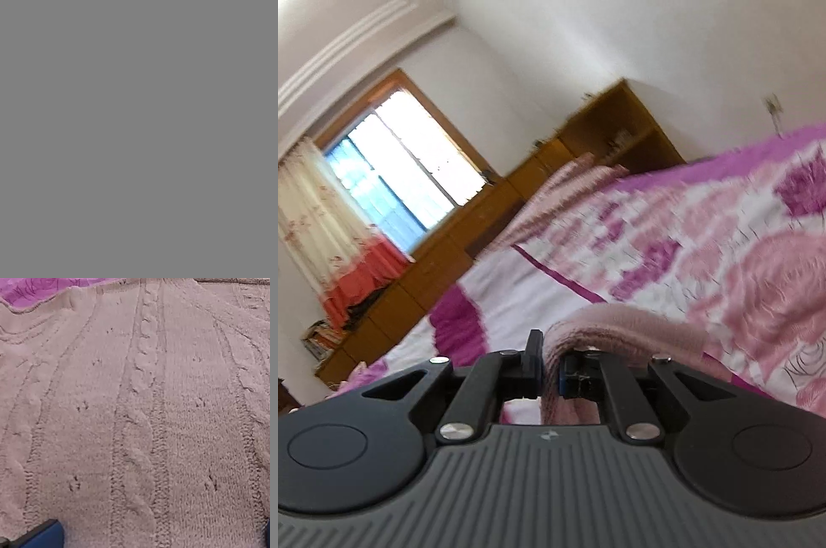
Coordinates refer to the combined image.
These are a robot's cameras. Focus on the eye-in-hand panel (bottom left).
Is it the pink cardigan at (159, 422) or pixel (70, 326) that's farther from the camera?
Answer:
Pixel (70, 326).
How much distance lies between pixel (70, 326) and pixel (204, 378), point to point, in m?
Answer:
0.143 meters.
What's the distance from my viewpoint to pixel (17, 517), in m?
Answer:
0.144 meters.
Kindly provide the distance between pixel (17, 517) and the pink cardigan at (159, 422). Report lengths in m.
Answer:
0.090 meters.
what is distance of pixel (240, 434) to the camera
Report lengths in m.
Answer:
0.155 meters.
